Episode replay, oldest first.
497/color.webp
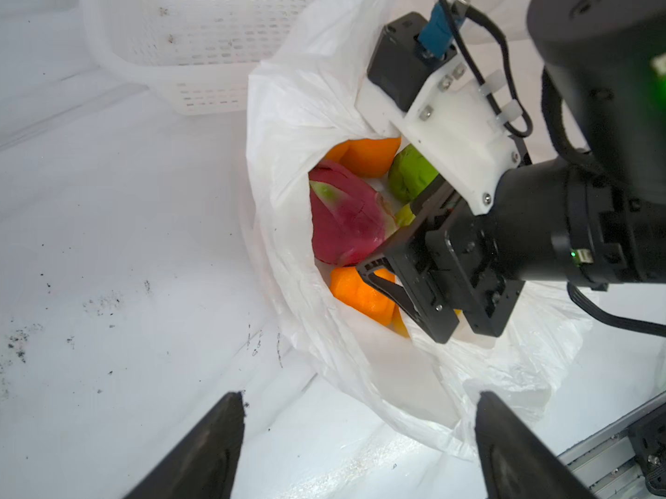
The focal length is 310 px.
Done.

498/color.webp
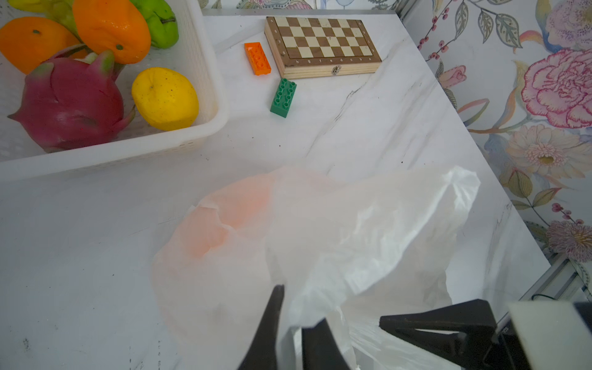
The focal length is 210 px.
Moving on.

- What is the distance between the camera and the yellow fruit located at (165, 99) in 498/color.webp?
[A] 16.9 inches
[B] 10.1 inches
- [B]
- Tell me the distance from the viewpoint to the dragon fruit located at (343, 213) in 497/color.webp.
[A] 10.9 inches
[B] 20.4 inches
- [A]
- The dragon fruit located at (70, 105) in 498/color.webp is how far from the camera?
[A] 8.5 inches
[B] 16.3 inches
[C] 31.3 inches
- [A]
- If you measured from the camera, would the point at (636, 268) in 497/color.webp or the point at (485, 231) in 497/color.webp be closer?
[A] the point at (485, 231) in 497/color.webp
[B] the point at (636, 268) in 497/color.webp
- [B]
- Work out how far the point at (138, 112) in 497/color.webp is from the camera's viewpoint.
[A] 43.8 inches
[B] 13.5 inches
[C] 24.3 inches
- [B]
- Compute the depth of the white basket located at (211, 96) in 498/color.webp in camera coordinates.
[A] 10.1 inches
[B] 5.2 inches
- [A]
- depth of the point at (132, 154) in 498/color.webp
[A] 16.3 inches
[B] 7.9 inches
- [B]
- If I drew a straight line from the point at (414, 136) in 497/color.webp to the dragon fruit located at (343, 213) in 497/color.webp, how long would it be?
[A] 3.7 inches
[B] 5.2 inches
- [B]
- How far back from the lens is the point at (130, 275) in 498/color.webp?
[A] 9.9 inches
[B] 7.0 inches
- [A]
